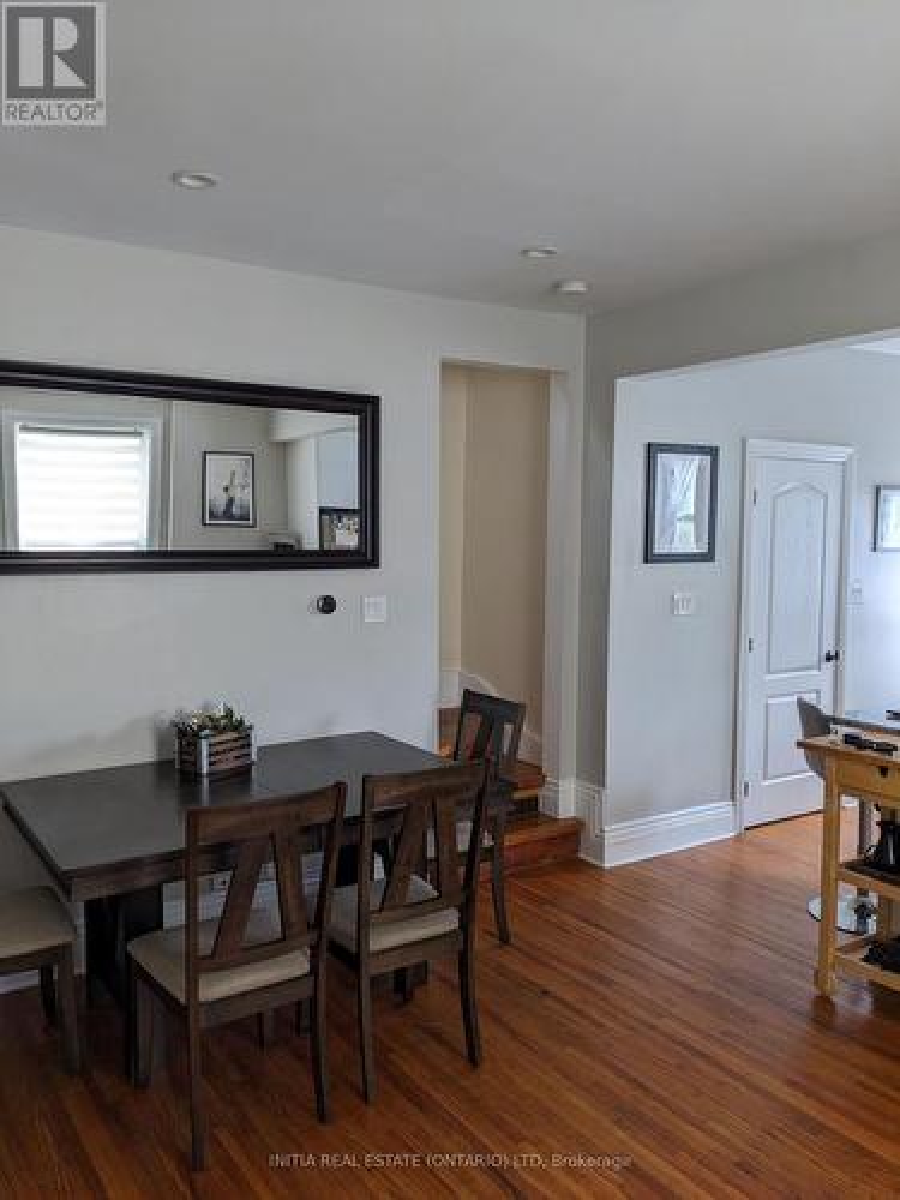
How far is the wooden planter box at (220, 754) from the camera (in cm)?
337.5
